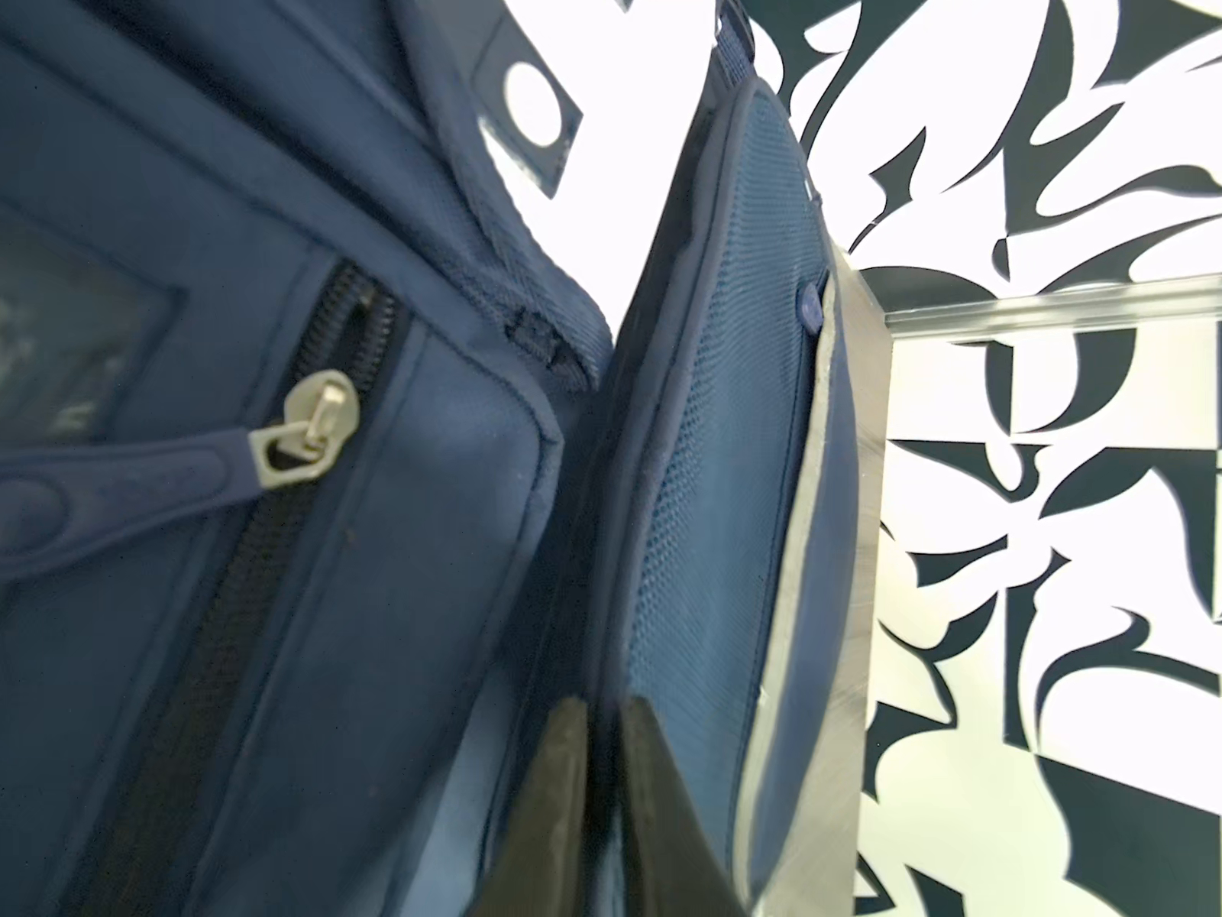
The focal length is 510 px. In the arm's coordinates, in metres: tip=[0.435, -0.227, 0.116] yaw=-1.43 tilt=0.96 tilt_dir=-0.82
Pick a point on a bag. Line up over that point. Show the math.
Bag: pixel (242, 390)
Spot straight below the gripper: (489, 690)
Offset right in the picture ≈ -0.049 m
Offset up in the picture ≈ 0.058 m
Picture right, in the arm's axes = (cos(yaw), sin(yaw)) = (cos(-1.43), sin(-1.43)) = (0.140, -0.990)
Picture up, in the arm's axes = (-sin(yaw), cos(yaw)) = (0.990, 0.140)
Move = offset right * picture right + offset up * picture up = -0.049 * (0.140, -0.990) + 0.058 * (0.990, 0.140) = (0.051, 0.057) m
Goal = tip + move = (0.435, -0.227) + (0.051, 0.057) = (0.486, -0.170) m
Distance to move = sqrt(0.051^2 + 0.057^2) = 0.076 m
Lined up to begin with (within 0.02 m)? 0.076 >= 0.02, so no
